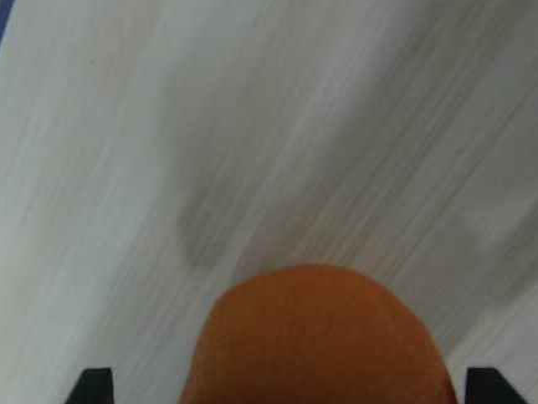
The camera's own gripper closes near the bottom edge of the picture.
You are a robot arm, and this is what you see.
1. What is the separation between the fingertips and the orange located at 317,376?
Around 40 mm.
